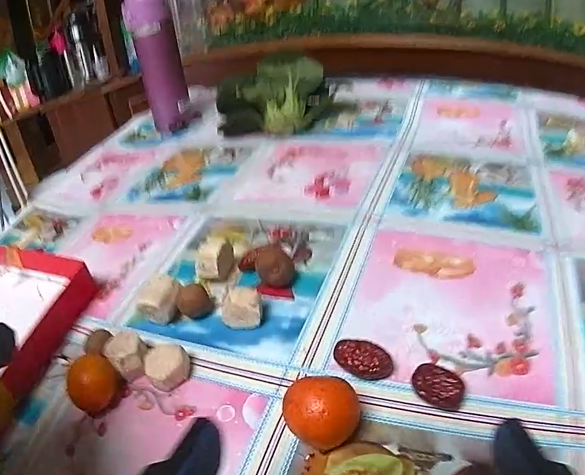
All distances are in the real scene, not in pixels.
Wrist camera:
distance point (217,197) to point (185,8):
1370 millimetres.
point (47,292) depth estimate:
307 millimetres.
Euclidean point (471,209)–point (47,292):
361 millimetres.
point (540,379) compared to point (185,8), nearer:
Point (540,379).
